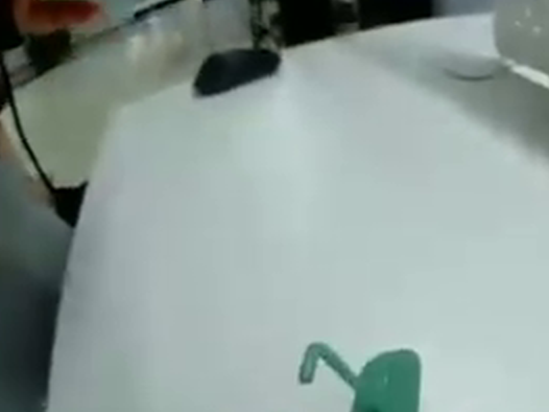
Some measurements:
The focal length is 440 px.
Need the closer of the spot at (522, 26) and the spot at (145, 396) to the camera.
a. the spot at (522, 26) b. the spot at (145, 396)
b
Need the closer of the spot at (495, 170) and the spot at (128, 371) to the camera.
a. the spot at (128, 371) b. the spot at (495, 170)
a
Need the closer of the spot at (51, 300) and the spot at (393, 385) to the camera.
a. the spot at (393, 385) b. the spot at (51, 300)
a
what depth is the spot at (76, 316) at
a. 0.148 m b. 0.216 m c. 0.101 m
b
Measure the straight-line distance from the spot at (495, 170) to the spot at (76, 316).
a. 0.530 m b. 0.248 m c. 0.170 m d. 0.363 m
b
